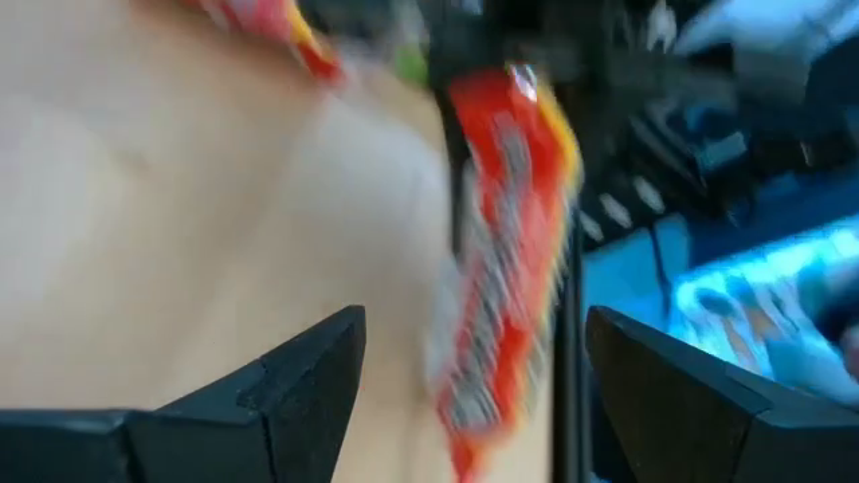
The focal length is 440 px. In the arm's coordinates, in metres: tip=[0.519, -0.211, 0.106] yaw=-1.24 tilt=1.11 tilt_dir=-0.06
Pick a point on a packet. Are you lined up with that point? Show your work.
Packet: at (524, 181)
Spot straight below the gripper: (307, 408)
Error right in the image ~ 0.016 m
Error up in the image ~ 0.049 m
Image right, in the arm's axes = (cos(yaw), sin(yaw)) = (cos(-1.24), sin(-1.24)) = (0.325, -0.946)
Image up, in the arm's axes = (-sin(yaw), cos(yaw)) = (0.946, 0.325)
Move = error right * image right + error up * image up = 0.016 * (0.325, -0.946) + 0.049 * (0.946, 0.325) = (0.052, 0.001) m
Target = tip + move = (0.519, -0.211) + (0.052, 0.001) = (0.571, -0.210) m
Length of the move = sqrt(0.052**2 + 0.001**2) = 0.052 m
Lined up (within 0.02 m)? 0.052 >= 0.02, so no
